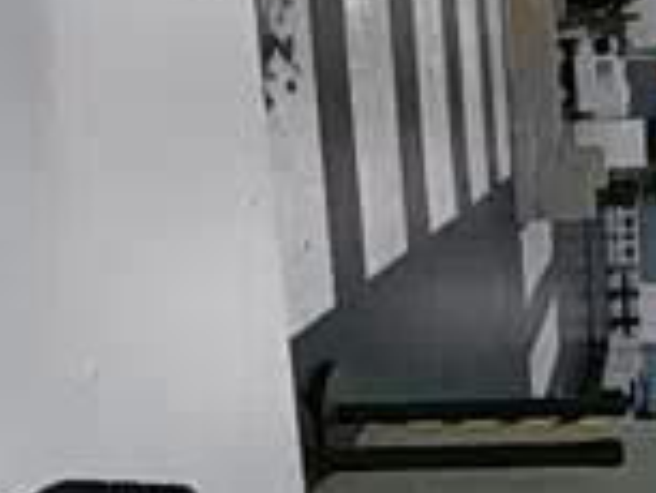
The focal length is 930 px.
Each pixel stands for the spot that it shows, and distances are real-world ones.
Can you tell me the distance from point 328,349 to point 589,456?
947 mm

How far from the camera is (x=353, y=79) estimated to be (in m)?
3.20

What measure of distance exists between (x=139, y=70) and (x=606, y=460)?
6.452 ft

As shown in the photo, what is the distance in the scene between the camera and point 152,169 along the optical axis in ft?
1.65

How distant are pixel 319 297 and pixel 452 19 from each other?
91.34 inches

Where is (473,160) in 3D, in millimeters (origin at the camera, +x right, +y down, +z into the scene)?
(803, -471, 5081)

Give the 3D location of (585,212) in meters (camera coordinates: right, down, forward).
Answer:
(1.853, -0.243, 6.550)

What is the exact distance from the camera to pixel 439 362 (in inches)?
166.86

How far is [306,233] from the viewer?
2.74 m

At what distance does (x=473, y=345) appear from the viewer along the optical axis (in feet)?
16.23

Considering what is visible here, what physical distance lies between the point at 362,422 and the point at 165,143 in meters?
2.39

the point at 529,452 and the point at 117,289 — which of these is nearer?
the point at 117,289

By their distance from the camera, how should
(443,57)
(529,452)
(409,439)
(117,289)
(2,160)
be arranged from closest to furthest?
(2,160), (117,289), (529,452), (409,439), (443,57)

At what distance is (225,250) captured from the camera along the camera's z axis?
57.6cm

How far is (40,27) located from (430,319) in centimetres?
372.9

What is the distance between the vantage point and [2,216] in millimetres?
401

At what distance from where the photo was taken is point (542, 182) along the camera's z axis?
6636 mm

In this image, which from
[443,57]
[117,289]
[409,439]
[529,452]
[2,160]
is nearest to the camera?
[2,160]

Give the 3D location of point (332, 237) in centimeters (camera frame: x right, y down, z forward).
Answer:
(2.5, -2.7, 294.5)

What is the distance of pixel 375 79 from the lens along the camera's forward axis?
3.41 m

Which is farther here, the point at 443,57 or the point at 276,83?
the point at 443,57

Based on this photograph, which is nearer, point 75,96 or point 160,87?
point 75,96

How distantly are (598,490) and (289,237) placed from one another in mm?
1104
